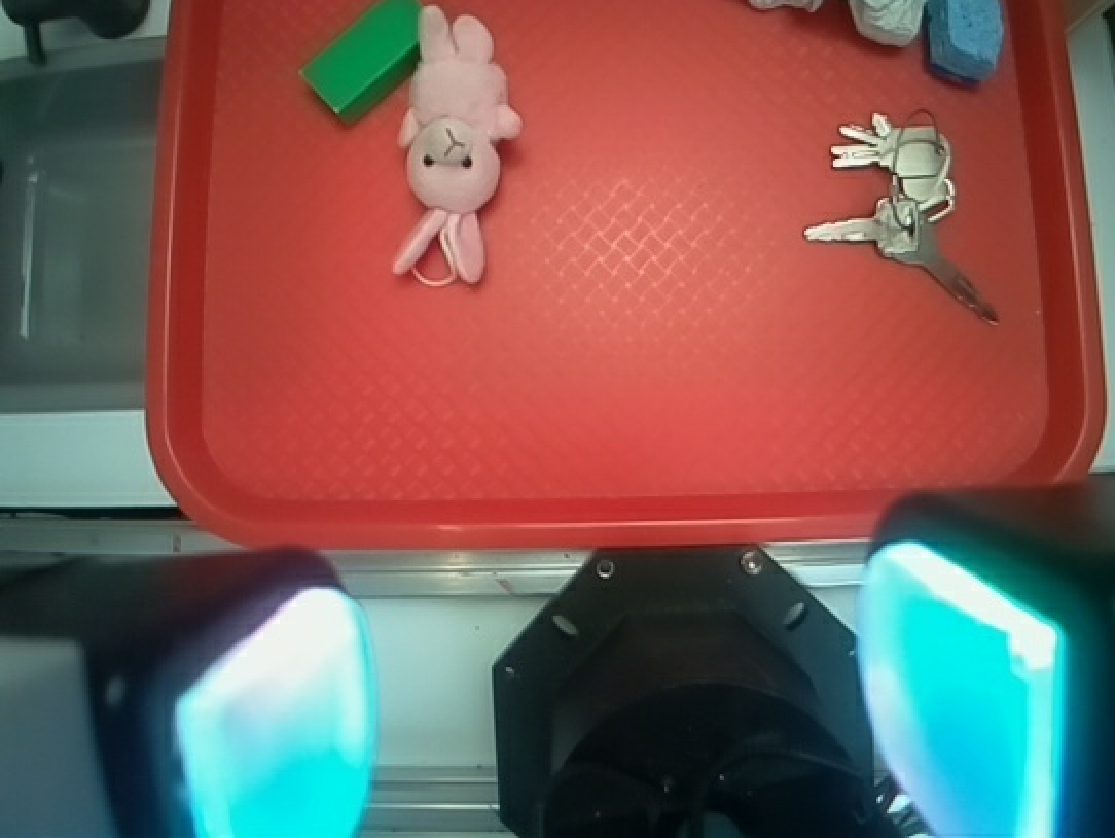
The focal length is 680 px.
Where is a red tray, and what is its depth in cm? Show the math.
Location: (620, 449)
Opposite edges: (157, 208), (1085, 208)
Size in pixels = 1085 - 157 = 928 px
Actual size ≈ 42.0 cm
Distance from the camera = focal length * actual size / size in pixels = 680 * 42.0 / 928 = 30.8 cm
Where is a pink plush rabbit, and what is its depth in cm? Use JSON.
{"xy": [457, 138], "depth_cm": 28.6}
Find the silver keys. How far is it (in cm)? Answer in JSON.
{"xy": [906, 204], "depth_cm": 31.0}
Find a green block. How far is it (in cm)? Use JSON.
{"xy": [363, 54], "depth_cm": 30.5}
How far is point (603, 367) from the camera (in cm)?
30.3
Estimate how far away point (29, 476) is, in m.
0.304
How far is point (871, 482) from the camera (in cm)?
29.9
